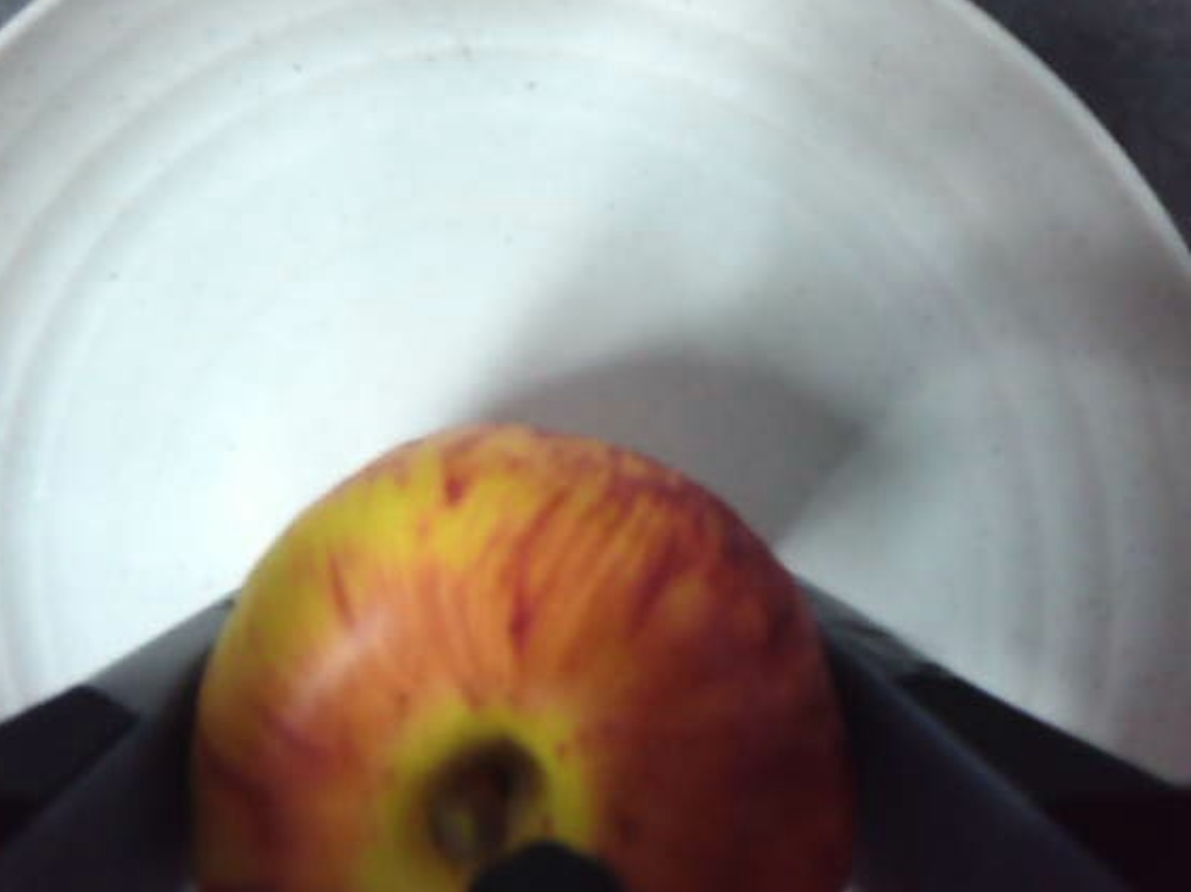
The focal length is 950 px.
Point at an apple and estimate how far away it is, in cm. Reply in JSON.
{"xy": [520, 638], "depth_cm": 8.1}
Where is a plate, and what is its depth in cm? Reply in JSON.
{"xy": [308, 189], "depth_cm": 14.1}
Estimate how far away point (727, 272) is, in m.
0.137
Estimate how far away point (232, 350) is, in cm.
14.8
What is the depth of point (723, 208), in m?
0.134
